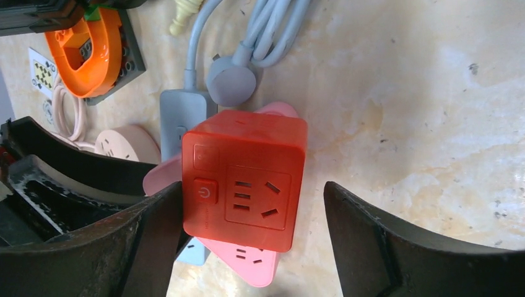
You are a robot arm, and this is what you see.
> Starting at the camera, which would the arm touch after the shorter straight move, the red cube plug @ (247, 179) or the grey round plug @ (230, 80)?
The red cube plug
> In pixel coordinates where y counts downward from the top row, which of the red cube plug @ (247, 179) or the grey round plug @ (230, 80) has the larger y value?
The red cube plug
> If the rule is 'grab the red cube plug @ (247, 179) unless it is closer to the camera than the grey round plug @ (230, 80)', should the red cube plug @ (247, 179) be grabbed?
No
